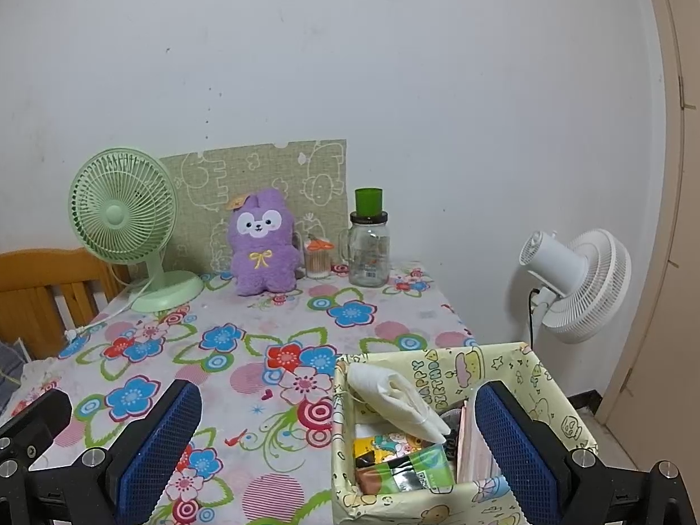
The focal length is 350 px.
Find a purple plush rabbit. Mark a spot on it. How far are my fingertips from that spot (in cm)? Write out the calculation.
Where the fingertips would meet: at (340, 382), depth ~ 12.9 cm
Purple plush rabbit: at (262, 243), depth ~ 66.4 cm
Ahead = object depth - fingertip depth = 66.4 - 12.9 = 53.5 cm
Right of the fingertips ~ -14.6 cm
Down from the fingertips ~ -12.1 cm
Straight-line distance = sqrt(ahead**2 + right**2 + down**2) = sqrt(53.5**2 + (-14.6)**2 + (-12.1)**2) = 56.8 cm
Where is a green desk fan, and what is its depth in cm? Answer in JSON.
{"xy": [126, 216], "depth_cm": 50.9}
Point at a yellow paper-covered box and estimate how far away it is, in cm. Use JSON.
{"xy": [459, 436], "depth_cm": 27.1}
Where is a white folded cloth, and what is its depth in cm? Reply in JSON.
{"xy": [397, 400], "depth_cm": 24.7}
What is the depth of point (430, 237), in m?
0.811
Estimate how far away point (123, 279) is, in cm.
76.1
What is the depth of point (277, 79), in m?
0.642
